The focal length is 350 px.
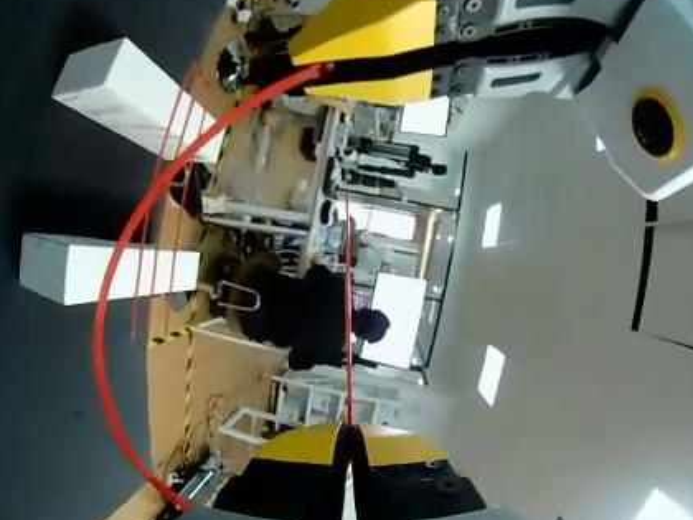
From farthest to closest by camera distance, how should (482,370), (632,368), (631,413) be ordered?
(482,370), (632,368), (631,413)

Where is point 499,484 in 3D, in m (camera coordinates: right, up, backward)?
(1.401, -2.045, -2.478)

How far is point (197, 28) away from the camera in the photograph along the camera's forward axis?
0.498 meters

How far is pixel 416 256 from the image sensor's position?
6019mm

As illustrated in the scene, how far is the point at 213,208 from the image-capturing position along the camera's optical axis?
173.6 centimetres

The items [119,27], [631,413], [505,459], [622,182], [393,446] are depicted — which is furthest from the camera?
[505,459]

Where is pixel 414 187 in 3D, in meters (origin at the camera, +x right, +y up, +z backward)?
(1.181, 1.263, -5.867)

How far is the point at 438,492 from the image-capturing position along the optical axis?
5.9cm

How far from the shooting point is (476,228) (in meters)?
5.617

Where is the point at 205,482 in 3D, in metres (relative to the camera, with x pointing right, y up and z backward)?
(-1.084, -1.680, -2.091)

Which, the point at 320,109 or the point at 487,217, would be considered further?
the point at 487,217

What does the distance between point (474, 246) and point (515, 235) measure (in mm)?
1739

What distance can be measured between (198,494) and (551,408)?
8.970ft

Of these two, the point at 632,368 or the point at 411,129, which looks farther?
the point at 411,129

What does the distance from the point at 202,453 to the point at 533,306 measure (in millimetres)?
3288

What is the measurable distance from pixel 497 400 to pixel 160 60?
3.792m

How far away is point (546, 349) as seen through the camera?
2.498m

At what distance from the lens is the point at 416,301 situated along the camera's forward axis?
7.563 feet

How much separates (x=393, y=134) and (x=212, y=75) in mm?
3861

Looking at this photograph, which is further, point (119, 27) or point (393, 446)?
point (119, 27)

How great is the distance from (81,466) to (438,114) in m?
2.633

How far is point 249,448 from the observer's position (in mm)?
3751

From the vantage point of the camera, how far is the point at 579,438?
1655mm
